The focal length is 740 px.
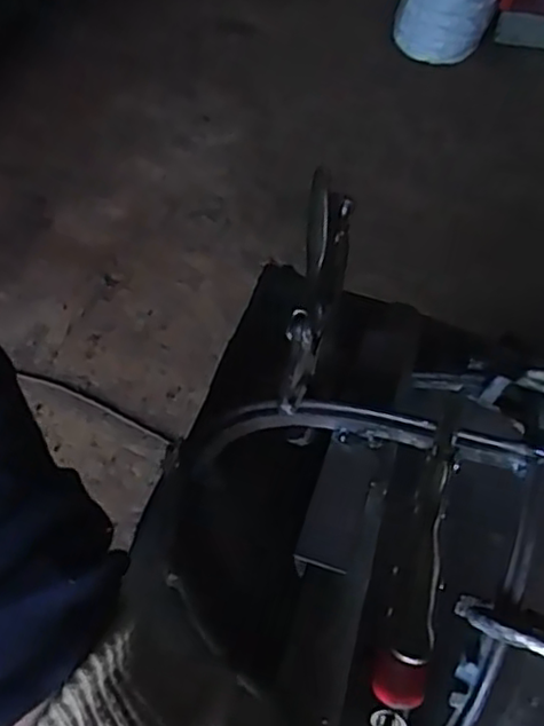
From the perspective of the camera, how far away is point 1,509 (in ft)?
0.865

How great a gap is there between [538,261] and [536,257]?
0.019m

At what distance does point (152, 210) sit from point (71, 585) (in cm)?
172.7

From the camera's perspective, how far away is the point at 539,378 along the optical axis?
375 millimetres

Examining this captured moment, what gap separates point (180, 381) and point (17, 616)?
4.112 ft

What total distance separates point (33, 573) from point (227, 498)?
8.29 inches

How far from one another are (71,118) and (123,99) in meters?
0.153

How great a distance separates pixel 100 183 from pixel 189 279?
354 mm

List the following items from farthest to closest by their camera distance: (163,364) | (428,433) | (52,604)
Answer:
(163,364)
(428,433)
(52,604)

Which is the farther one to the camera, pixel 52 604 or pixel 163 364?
pixel 163 364

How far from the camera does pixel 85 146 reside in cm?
199.2

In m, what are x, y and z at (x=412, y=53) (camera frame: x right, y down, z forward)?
(0.430, -0.949, 2.236)

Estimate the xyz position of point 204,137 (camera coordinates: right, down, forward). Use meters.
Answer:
(-0.183, -0.607, 1.972)

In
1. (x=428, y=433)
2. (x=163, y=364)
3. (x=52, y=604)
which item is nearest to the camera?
(x=52, y=604)

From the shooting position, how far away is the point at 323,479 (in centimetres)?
36.2

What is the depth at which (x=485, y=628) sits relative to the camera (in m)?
0.310

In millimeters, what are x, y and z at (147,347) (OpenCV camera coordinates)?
(-264, -34, 1554)

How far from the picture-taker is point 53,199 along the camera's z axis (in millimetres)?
1755

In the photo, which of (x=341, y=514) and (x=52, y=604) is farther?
(x=341, y=514)

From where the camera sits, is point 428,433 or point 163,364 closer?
point 428,433

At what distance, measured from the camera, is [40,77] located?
2.021 meters

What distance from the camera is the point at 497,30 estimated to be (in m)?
2.317

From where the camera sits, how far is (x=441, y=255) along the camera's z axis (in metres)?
2.124
